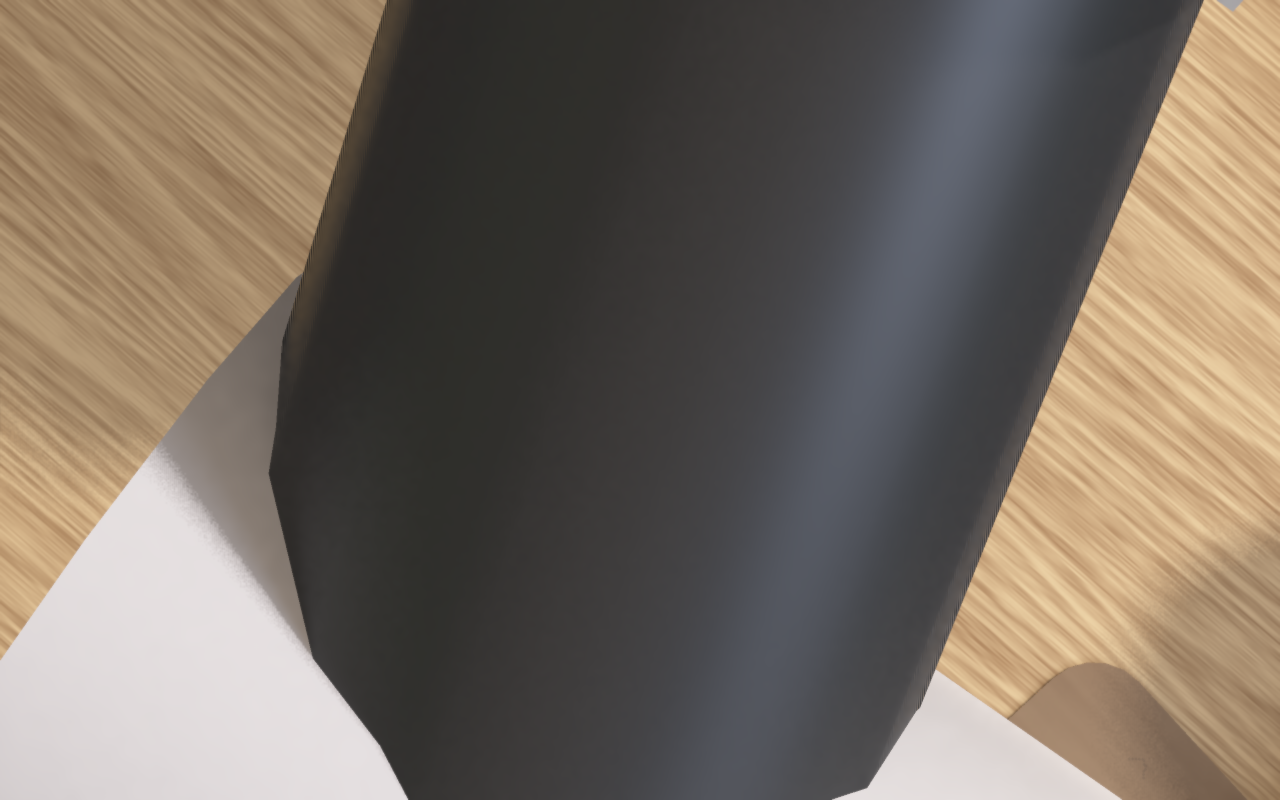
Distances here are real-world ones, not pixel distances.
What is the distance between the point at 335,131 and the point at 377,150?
468 millimetres

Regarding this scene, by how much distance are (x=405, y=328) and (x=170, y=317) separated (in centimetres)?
47.5

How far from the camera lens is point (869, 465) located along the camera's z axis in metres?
0.48

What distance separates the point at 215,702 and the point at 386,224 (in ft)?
0.18

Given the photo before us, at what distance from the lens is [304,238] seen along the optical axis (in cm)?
95.8

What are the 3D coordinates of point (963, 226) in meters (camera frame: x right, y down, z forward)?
(0.032, -0.017, 0.471)

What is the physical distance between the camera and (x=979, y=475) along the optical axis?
1.637 ft

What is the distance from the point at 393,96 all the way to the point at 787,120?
4.9cm

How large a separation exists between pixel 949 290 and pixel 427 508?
0.06 metres

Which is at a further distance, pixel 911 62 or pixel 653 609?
pixel 653 609

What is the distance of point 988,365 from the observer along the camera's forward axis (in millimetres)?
488

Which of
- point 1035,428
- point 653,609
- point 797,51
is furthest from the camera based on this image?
point 1035,428

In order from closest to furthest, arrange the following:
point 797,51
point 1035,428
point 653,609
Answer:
1. point 797,51
2. point 653,609
3. point 1035,428

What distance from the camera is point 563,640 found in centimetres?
49.2

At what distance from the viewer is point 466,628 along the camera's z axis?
494 mm

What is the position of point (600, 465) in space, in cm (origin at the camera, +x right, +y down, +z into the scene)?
(-0.4, 0.7, 48.2)

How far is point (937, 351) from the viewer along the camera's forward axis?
1.573 ft

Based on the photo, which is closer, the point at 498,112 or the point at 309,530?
the point at 498,112

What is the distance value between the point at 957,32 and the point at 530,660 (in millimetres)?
84

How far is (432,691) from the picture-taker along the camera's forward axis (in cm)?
49.9

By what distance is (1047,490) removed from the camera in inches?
37.68

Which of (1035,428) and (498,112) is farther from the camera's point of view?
(1035,428)

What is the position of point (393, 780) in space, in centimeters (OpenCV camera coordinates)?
(-2.6, 4.1, 50.5)
